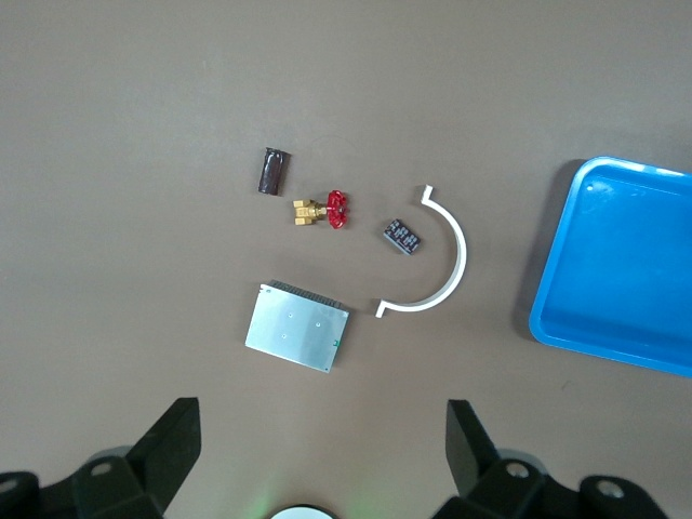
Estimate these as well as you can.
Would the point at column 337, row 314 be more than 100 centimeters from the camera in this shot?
no
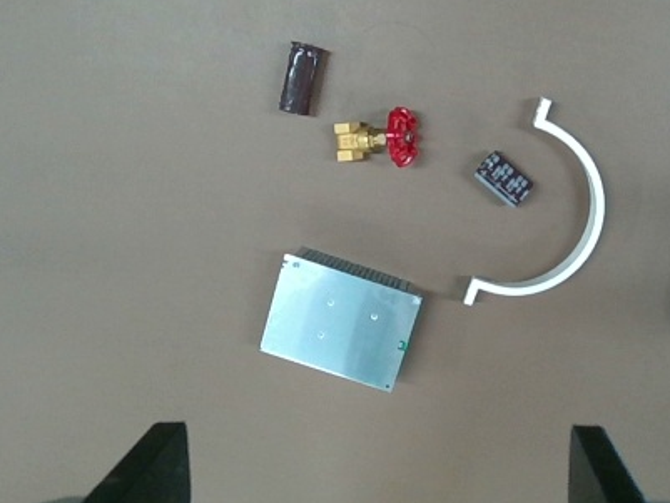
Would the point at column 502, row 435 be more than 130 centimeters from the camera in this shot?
no
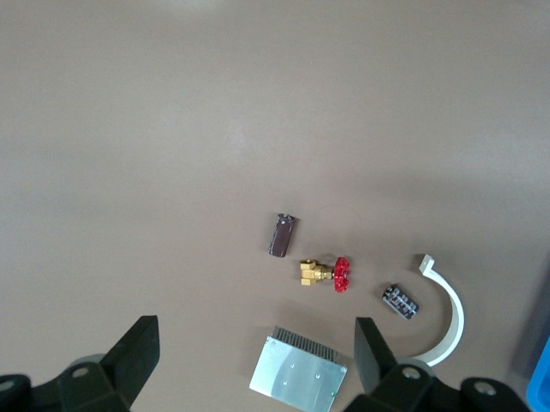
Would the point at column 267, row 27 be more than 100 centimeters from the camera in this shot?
no
